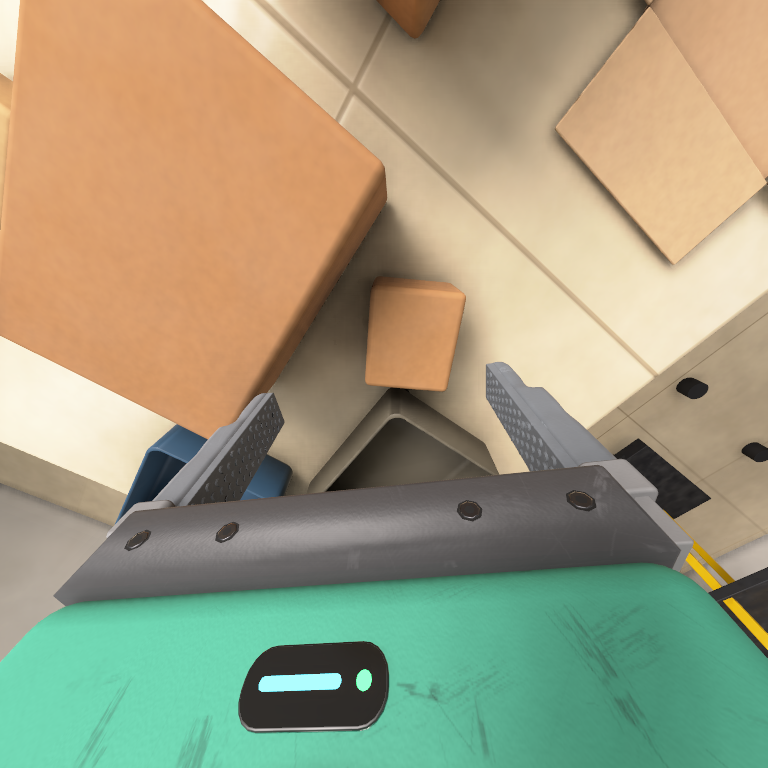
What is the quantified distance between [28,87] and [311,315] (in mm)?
134

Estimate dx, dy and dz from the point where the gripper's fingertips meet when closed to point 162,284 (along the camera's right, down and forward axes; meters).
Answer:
(-0.103, -0.053, -0.017)

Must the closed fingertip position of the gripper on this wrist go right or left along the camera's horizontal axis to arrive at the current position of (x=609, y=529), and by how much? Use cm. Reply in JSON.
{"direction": "right", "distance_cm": 4.1}

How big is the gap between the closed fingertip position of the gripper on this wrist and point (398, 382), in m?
0.05

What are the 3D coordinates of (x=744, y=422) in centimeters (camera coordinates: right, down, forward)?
(152.4, 16.3, 120.7)

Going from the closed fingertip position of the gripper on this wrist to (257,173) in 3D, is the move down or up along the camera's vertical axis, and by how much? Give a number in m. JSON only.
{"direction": "up", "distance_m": 0.091}

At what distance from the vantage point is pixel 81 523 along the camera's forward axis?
153.2cm

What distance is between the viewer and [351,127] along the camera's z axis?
178mm

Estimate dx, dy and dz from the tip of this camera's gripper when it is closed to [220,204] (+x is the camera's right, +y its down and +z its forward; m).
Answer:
(-0.066, -0.081, -0.032)

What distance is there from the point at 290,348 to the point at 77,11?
14.5 cm

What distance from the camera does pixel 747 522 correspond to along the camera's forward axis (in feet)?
4.87

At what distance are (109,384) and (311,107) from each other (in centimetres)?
17.4

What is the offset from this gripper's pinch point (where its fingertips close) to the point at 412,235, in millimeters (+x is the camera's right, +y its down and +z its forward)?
(23, -112, 51)

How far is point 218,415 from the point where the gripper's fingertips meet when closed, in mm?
98

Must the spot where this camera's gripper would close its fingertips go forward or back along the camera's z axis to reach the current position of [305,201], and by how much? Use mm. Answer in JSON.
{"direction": "back", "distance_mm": 33}

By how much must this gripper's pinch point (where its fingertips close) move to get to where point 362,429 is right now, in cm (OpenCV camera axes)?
(-1.7, 3.5, 10.0)

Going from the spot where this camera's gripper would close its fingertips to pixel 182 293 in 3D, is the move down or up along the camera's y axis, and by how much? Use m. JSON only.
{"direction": "up", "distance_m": 0.049}

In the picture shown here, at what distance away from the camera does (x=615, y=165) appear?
17.9 centimetres

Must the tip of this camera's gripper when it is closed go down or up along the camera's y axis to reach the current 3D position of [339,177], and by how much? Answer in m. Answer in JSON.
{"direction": "up", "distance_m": 0.089}

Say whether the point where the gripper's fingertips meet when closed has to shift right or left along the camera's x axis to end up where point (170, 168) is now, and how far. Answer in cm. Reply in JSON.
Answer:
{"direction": "left", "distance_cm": 8.4}
